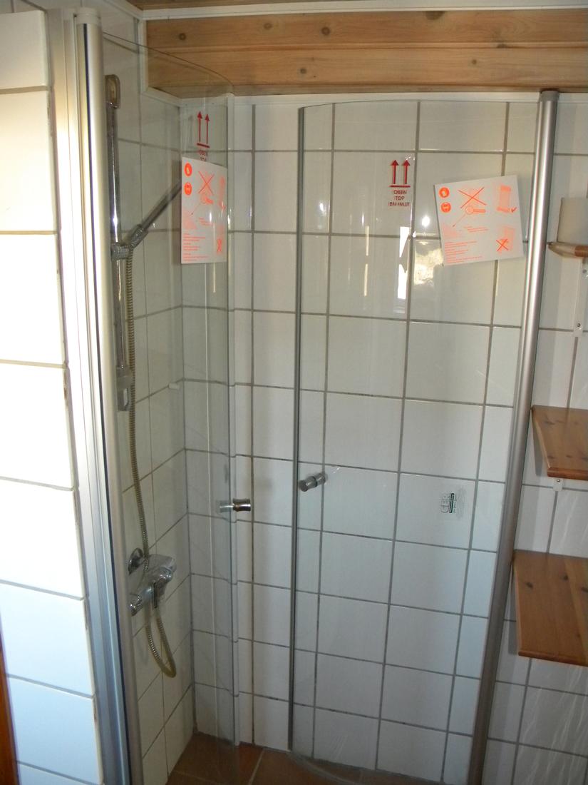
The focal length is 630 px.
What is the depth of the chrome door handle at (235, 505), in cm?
153.0
